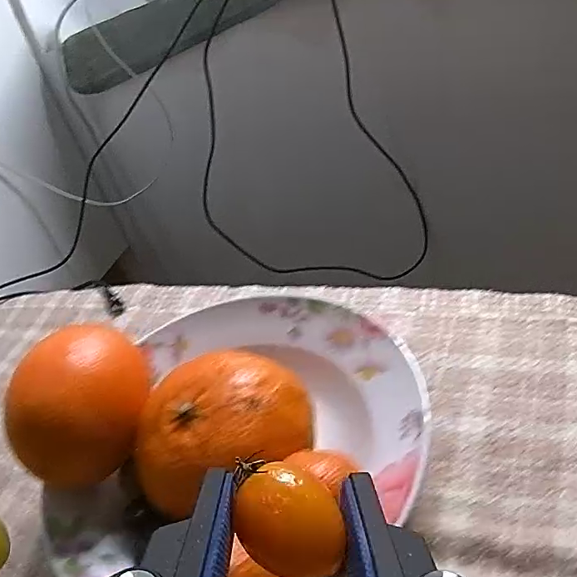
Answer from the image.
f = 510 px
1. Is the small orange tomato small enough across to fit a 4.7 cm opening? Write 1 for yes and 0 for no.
1
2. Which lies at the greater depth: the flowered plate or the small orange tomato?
the flowered plate
